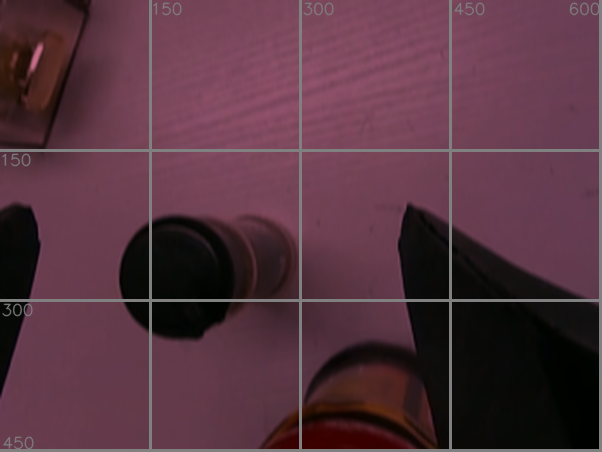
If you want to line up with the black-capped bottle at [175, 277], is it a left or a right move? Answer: left
